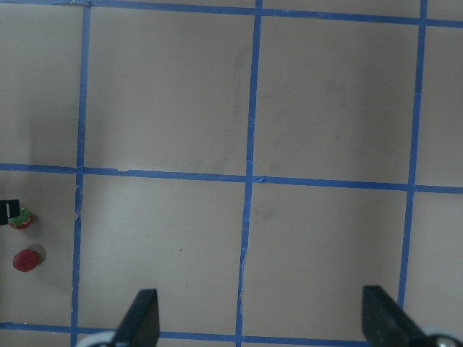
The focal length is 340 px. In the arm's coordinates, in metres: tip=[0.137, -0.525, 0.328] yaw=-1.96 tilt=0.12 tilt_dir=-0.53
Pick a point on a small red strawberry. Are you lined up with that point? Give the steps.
Small red strawberry: at (23, 220)
Going straight down, the gripper lands at: (239, 217)
Offset right in the image: about -0.301 m
Offset up in the image: about 0.004 m
Image right, in the arm's axes = (cos(yaw), sin(yaw)) = (cos(-1.96), sin(-1.96)) = (-0.379, -0.925)
Image up, in the arm's axes = (-sin(yaw), cos(yaw)) = (0.925, -0.379)
Move = offset right * image right + offset up * image up = -0.301 * (-0.379, -0.925) + 0.004 * (0.925, -0.379) = (0.118, 0.277) m
Goal = tip + move = (0.137, -0.525) + (0.118, 0.277) = (0.255, -0.248) m
Distance to move = sqrt(0.118^2 + 0.277^2) = 0.301 m
Lined up (within 0.02 m)? 0.301 >= 0.02, so no
